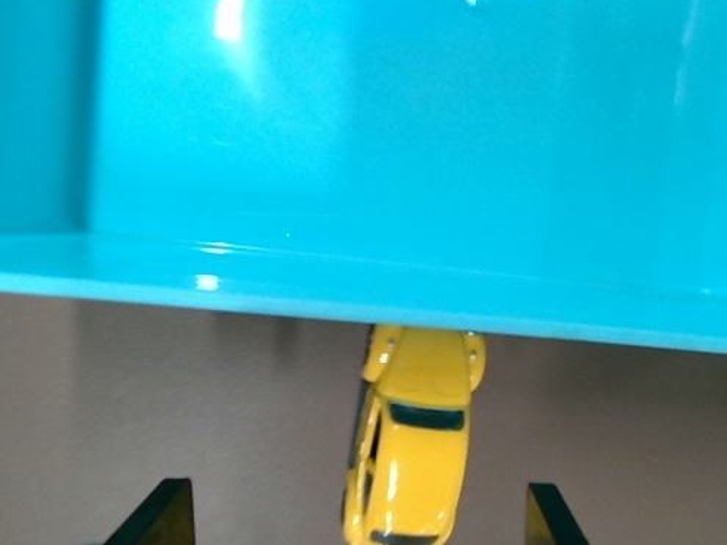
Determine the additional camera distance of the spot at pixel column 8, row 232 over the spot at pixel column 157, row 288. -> 0.034 m.
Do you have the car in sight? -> Yes.
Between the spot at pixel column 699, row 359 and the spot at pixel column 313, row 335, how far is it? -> 0.177 m.
